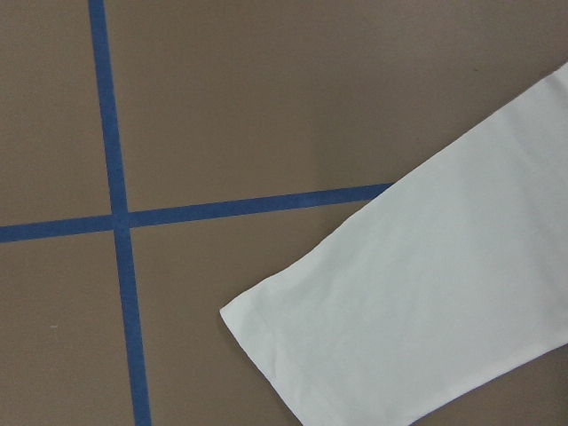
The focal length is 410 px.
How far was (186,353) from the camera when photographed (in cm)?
25.8

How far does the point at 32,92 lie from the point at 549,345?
38.3 centimetres

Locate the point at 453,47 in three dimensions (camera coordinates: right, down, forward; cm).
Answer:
(12.1, -12.0, 29.5)

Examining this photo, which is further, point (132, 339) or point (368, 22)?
point (368, 22)

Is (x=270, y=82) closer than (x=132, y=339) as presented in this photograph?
No

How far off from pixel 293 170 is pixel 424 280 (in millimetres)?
115

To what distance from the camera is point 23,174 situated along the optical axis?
0.25 meters

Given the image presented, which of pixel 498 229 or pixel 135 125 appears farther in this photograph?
pixel 498 229

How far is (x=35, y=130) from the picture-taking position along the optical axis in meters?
0.26

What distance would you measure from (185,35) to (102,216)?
0.427 feet

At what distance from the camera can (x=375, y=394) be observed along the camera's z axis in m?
0.27

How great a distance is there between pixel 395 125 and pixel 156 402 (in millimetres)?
238

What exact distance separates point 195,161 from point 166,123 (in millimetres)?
31

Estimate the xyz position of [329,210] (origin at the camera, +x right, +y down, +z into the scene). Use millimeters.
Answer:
(30, -3, 276)

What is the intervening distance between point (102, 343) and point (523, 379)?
0.917ft

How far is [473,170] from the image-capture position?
28.8 centimetres

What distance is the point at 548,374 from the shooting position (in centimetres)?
28.5

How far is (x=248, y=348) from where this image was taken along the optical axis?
0.26 meters

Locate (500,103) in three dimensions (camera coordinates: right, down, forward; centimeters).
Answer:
(15.5, -8.1, 29.6)

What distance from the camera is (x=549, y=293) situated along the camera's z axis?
0.29m

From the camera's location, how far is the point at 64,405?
0.25 metres
